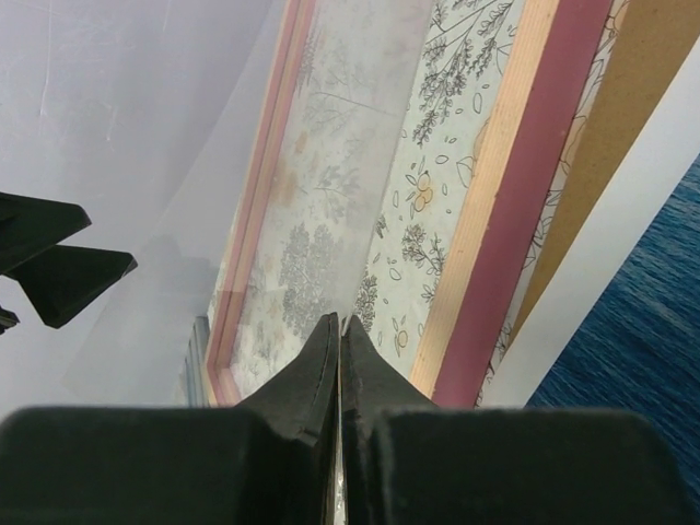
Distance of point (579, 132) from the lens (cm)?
14.3 centimetres
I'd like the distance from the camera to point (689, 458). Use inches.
4.0 inches
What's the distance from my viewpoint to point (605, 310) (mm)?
124 millimetres
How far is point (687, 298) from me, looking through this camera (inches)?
4.2 inches
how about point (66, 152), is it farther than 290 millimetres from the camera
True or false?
true
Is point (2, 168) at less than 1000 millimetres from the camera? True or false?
true
